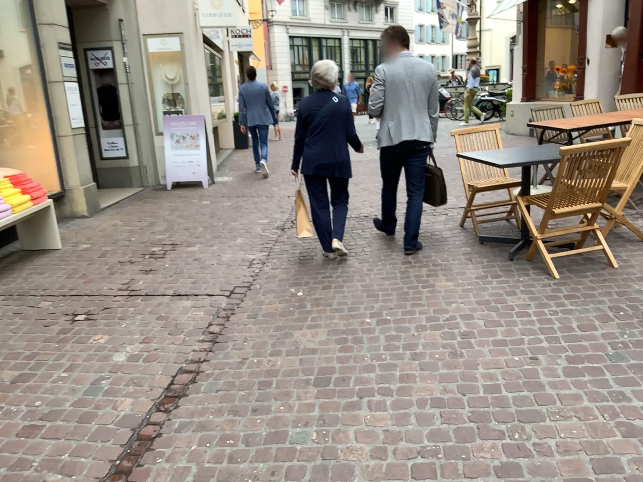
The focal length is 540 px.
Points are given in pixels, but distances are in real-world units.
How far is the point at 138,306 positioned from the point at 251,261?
1.16 meters

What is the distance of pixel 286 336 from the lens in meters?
3.27

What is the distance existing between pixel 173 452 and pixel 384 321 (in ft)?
4.91

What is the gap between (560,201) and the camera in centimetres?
358

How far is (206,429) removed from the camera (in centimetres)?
246

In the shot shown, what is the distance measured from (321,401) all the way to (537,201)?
2140mm

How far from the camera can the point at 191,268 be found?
4625mm

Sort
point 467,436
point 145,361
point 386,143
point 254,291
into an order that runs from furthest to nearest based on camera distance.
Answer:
point 386,143 → point 254,291 → point 145,361 → point 467,436

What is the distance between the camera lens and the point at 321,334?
10.7 ft

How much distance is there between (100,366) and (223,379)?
76cm

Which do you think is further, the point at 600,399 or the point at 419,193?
the point at 419,193

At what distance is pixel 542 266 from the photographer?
13.0 feet

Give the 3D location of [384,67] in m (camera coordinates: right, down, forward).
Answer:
(0.54, -1.37, 4.24)

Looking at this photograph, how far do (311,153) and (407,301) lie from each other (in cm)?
144

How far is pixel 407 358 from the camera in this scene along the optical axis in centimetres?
284

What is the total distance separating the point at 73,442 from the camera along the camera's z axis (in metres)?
2.43

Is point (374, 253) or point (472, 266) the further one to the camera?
point (374, 253)

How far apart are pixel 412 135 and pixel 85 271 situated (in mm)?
3024

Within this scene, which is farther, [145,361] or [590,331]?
[145,361]

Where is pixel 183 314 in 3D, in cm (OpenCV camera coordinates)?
(-92, 50, 371)

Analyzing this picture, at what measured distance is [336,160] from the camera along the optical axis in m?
4.25

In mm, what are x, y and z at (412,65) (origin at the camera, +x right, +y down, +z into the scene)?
(750, -1376, 4195)

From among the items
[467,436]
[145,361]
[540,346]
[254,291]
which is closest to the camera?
[467,436]
